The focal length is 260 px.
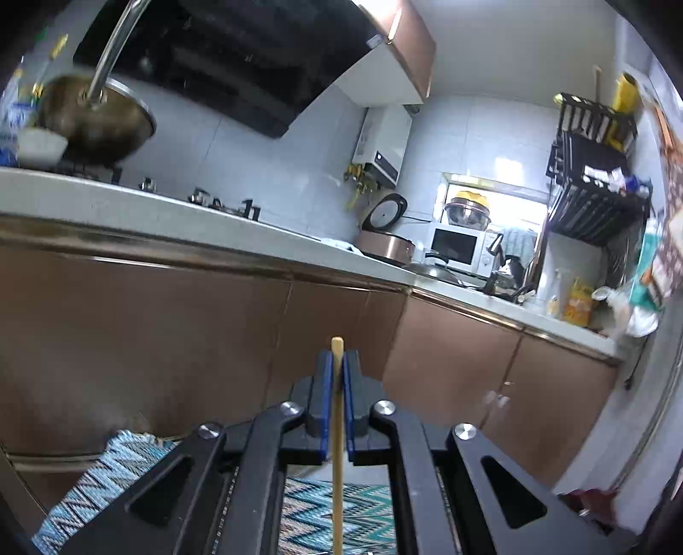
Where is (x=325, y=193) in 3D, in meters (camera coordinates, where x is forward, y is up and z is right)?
(1.259, 0.474, -0.062)

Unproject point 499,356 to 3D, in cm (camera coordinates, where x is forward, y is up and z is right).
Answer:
(73.9, -23.1, 54.3)

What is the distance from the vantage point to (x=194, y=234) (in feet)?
0.953

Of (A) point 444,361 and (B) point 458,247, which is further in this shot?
(B) point 458,247

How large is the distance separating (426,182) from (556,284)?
0.997m

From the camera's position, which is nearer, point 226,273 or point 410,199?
point 226,273

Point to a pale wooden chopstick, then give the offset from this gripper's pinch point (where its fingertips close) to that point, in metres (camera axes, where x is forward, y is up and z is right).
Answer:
[337,448], offset (-0.020, -0.044, 0.000)

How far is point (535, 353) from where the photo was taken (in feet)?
2.182

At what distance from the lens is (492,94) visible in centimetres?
119.0

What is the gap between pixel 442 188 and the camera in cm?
146.7

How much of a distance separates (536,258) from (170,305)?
149.7 centimetres

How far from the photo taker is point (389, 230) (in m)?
1.591

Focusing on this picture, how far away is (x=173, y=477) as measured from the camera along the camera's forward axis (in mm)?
47

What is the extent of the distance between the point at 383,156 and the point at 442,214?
0.492 meters

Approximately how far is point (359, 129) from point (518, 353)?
4.402ft

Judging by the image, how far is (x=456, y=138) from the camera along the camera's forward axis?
4.568ft

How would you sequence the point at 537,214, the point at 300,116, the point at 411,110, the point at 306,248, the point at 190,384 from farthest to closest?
the point at 411,110 → the point at 537,214 → the point at 300,116 → the point at 306,248 → the point at 190,384

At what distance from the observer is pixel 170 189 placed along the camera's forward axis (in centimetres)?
68.6
